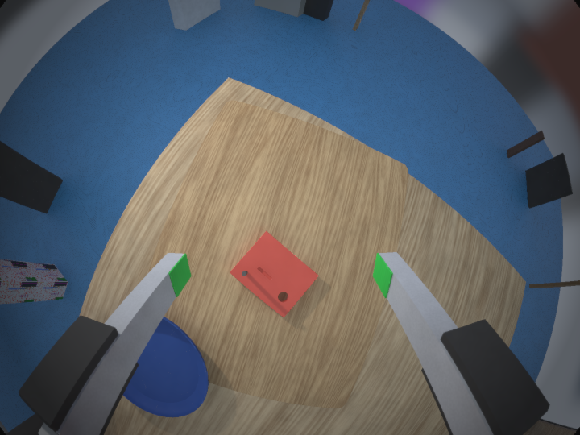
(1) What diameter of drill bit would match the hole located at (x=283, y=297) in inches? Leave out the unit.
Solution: 0.6
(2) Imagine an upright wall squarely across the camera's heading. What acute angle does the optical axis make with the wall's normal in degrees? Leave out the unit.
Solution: 76
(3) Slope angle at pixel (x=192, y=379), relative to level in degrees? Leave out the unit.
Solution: 0
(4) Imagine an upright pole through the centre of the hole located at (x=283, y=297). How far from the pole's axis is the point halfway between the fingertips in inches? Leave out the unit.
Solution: 2.0
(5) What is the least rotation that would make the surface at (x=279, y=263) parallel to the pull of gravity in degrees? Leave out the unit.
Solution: 90
